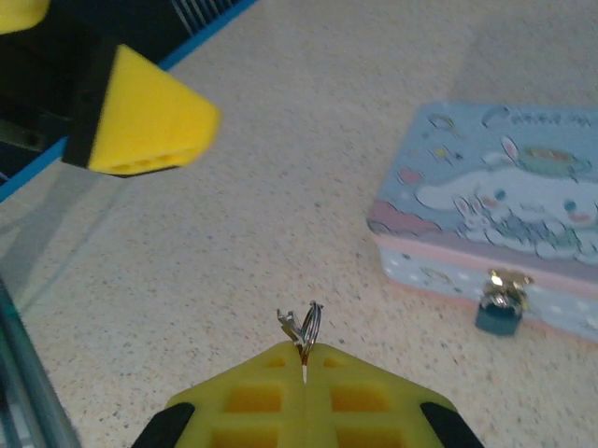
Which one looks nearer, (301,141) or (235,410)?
(235,410)

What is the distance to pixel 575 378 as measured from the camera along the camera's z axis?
215 millimetres

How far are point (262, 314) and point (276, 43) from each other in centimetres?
46.7

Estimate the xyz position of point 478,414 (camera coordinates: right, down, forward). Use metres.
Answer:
(0.108, 0.114, 0.219)

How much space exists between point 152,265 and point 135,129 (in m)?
0.251

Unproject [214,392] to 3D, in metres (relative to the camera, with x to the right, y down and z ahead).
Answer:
(-0.016, 0.031, 0.068)

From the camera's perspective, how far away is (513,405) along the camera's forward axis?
0.711 ft

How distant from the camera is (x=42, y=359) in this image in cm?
34.9

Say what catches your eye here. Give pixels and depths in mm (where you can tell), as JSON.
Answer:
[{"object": "key", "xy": [296, 329]}, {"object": "padlock", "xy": [498, 314], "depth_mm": 222}, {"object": "pastel cartoon tin", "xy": [495, 210], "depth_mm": 212}]

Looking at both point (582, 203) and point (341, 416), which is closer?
point (341, 416)

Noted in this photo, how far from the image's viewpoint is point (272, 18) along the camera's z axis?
654 millimetres

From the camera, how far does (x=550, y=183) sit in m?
0.211

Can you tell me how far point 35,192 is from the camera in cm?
54.5

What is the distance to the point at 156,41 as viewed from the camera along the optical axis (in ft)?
2.294

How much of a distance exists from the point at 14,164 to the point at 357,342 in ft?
2.174

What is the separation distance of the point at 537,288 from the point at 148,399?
28.8cm

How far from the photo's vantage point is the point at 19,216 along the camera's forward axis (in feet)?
1.706

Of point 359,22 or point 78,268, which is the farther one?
point 359,22
